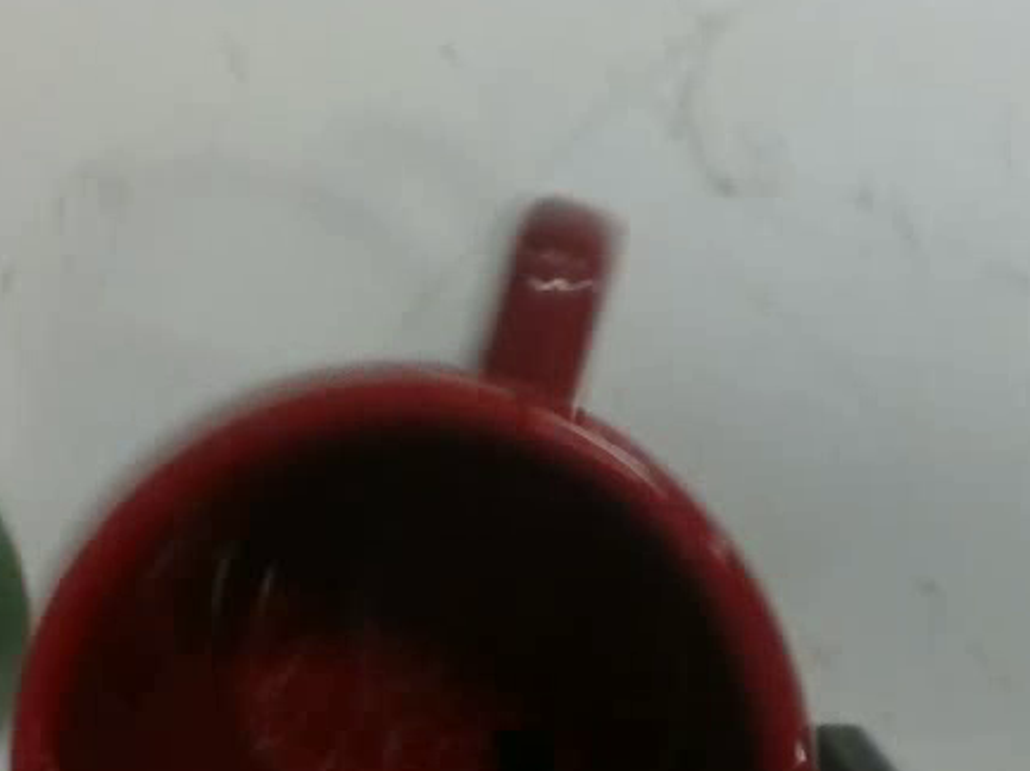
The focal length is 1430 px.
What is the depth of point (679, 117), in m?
0.254
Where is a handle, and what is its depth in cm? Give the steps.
Pixel: (564, 243)
Edge pixels: (505, 285), (598, 312)
Span in pixels = sqrt((598 - 505)^2 + (312 - 285)^2) = 97 px
True span ≈ 1.8 cm
Distance from the camera = focal length * true span / span in pixels = 1430 * 1.8 / 97 = 26.5 cm
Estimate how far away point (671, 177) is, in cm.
25.5
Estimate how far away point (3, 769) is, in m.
0.283
